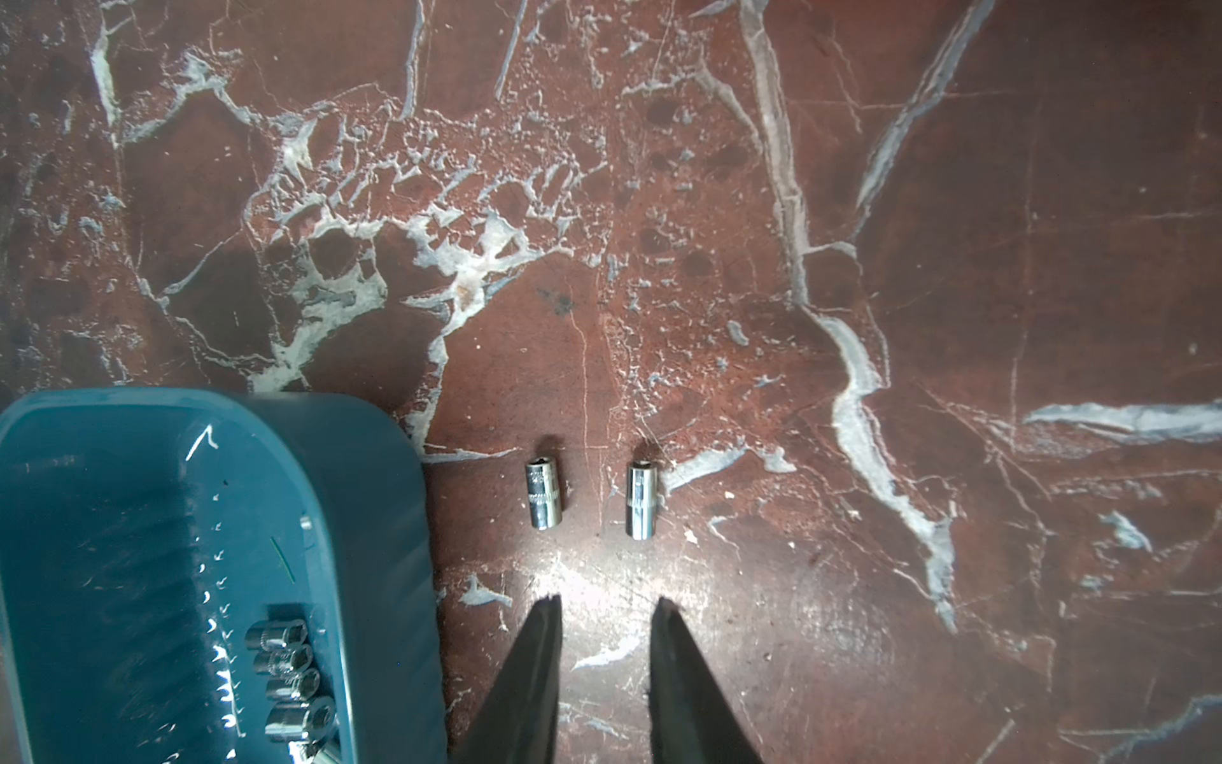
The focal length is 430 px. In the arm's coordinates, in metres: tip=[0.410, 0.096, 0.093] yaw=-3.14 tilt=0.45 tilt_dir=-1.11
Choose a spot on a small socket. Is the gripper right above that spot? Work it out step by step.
Small socket: pixel (541, 470)
Where the gripper would land: (642, 508)
Gap right in the picture ≈ -0.041 m
Gap up in the picture ≈ 0.011 m
Picture right, in the arm's axes = (cos(yaw), sin(yaw)) = (cos(-3.14), sin(-3.14)) = (-1.000, -0.002)
Picture up, in the arm's axes = (-sin(yaw), cos(yaw)) = (0.002, -1.000)
Move = gap right × picture right + gap up × picture up = -0.041 × (-1.000, -0.002) + 0.011 × (0.002, -1.000) = (0.041, -0.011) m
Target = tip + move = (0.410, 0.096) + (0.041, -0.011) = (0.451, 0.085) m
Length of the move = √(0.041² + (-0.011)²) = 0.042 m
Lined up (within 0.02 m)? 0.042 ≥ 0.02, so no
